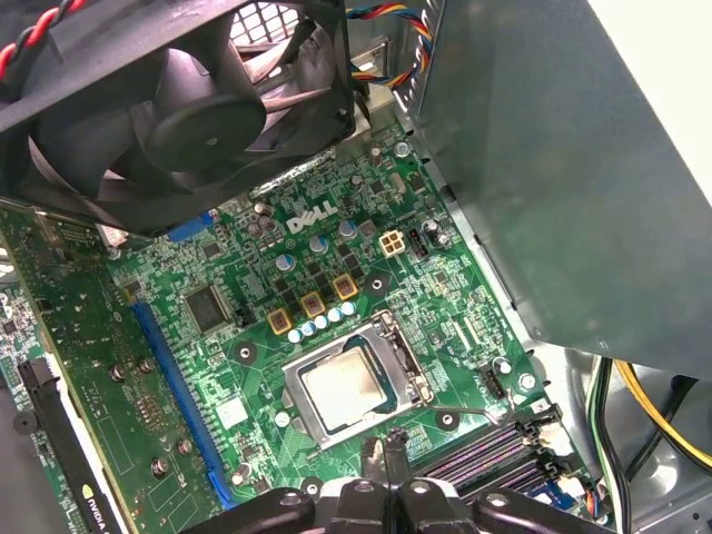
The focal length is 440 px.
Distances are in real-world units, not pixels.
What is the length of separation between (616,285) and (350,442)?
0.144 meters

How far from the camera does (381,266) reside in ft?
0.736

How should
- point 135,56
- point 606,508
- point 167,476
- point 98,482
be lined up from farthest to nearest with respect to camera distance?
point 606,508, point 167,476, point 98,482, point 135,56

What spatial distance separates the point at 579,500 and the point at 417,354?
9.7 cm

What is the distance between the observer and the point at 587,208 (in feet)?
0.393

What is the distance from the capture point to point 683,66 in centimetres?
8.2

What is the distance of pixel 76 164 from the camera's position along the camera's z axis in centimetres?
12.2

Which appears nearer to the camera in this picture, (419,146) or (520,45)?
(520,45)

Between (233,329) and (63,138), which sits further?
(233,329)

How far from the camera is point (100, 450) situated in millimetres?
151

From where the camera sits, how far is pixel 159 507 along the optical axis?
0.538 feet

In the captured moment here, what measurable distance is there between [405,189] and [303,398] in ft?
0.382

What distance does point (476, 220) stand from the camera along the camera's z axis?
8.64 inches

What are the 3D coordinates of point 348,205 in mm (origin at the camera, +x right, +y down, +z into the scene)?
(-3, -35, 226)

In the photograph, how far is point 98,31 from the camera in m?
0.084

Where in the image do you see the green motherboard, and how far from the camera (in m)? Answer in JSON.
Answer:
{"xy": [367, 255], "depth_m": 0.225}

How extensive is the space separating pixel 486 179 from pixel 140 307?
17.5cm

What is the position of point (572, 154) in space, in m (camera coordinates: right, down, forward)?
(0.057, -0.031, 0.114)
